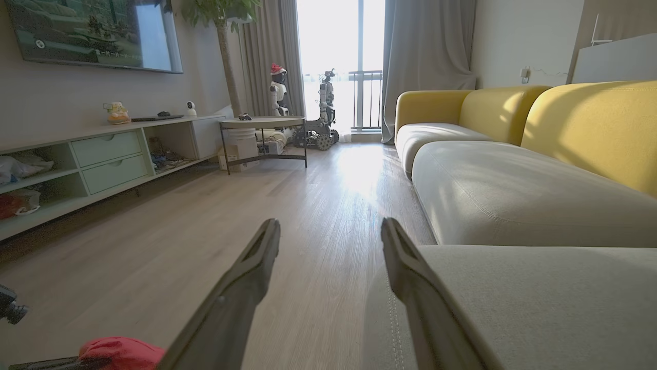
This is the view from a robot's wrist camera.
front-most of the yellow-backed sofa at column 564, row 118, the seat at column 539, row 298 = the seat
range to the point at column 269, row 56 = 358 cm
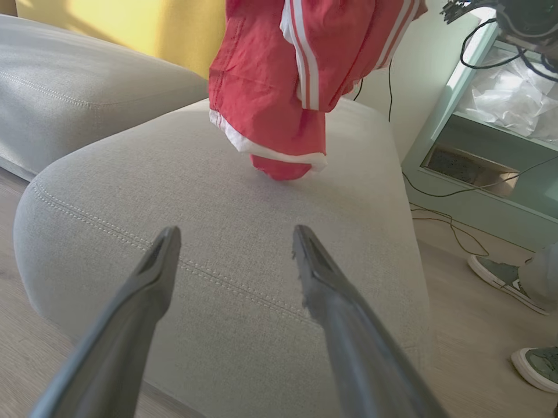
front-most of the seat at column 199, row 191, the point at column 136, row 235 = the point at column 136, row 235
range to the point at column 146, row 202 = 32 cm
